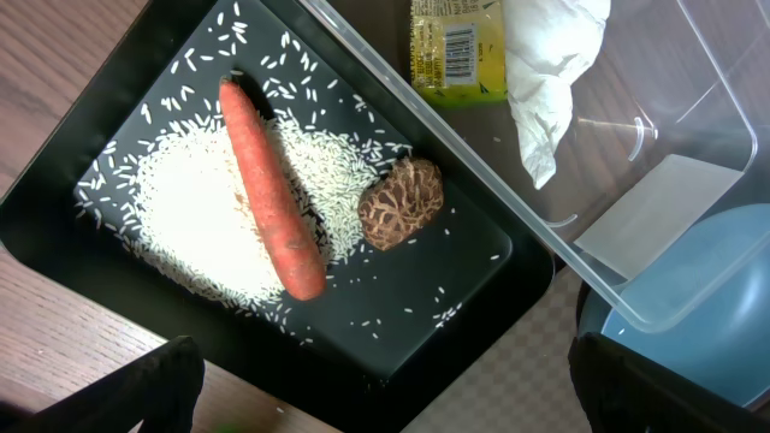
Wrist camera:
object width the carrot seen at column 271, row 191 - 1.0 in.
the carrot seen at column 271, row 191 z-depth - 8.7 in.
sensor-to-black tray seen at column 72, row 241 distance - 9.0 in.
the carrot seen at column 271, row 191 tip-to-tip length - 5.3 in.
